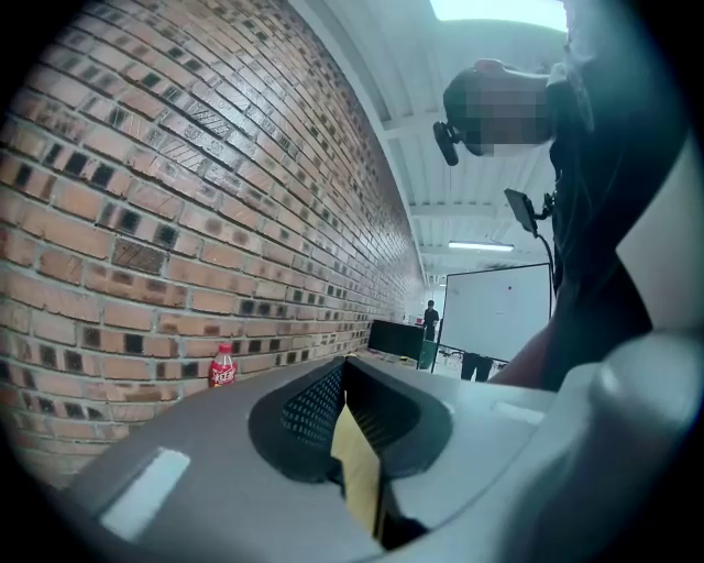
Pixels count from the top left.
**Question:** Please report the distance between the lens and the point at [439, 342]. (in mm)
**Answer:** 1752 mm

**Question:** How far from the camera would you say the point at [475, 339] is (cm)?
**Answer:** 136.5 cm

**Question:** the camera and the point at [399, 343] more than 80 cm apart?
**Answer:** yes

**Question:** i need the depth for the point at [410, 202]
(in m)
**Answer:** 2.382 m

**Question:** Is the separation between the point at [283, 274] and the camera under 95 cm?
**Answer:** yes

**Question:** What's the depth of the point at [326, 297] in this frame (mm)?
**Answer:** 701 mm

